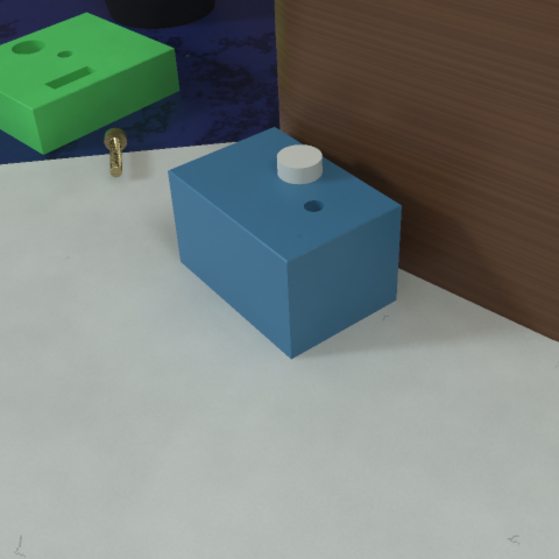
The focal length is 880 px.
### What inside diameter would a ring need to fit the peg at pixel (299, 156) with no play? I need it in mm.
18

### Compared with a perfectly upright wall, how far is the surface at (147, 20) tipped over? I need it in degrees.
13

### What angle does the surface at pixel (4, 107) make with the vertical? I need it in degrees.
0

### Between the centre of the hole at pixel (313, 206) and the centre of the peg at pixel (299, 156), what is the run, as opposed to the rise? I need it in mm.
24

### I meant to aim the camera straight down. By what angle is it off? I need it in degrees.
51

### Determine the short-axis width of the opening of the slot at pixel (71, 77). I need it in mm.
10

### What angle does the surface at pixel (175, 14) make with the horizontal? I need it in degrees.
77

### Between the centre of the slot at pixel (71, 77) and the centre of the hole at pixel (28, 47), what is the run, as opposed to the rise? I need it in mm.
52

